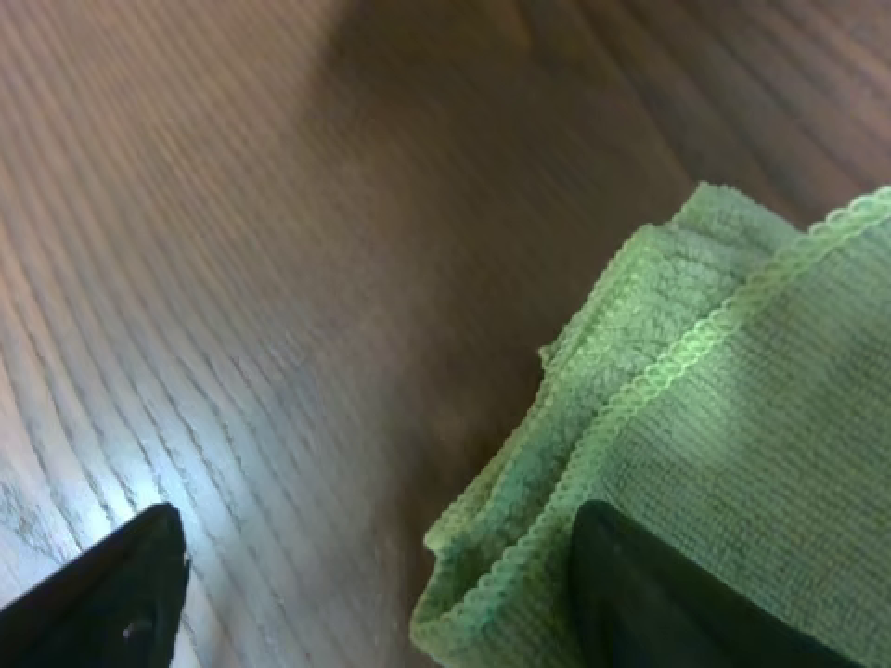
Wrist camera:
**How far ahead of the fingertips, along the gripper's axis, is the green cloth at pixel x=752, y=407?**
Approximately 1.8 centimeters.

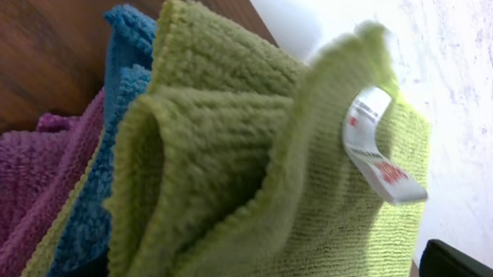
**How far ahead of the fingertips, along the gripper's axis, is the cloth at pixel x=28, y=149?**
Approximately 2.5 centimeters.

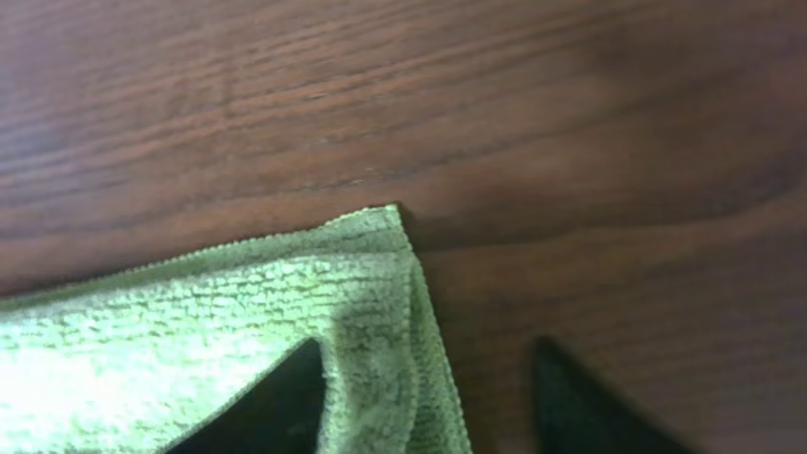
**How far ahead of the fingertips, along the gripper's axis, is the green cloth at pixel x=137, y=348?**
Approximately 2.2 centimeters.

